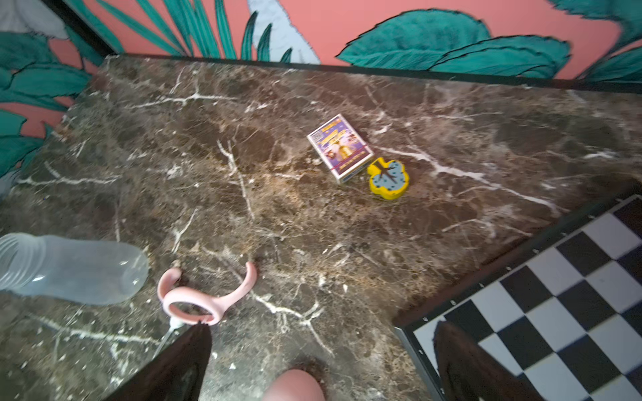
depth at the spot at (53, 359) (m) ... 0.326
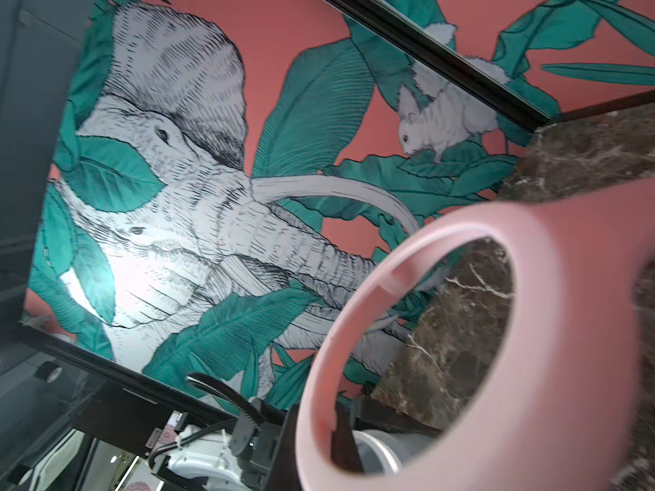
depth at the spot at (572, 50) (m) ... 0.452
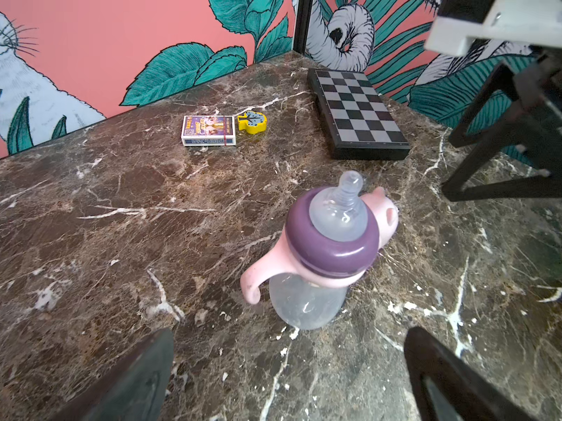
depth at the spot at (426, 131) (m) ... 0.511
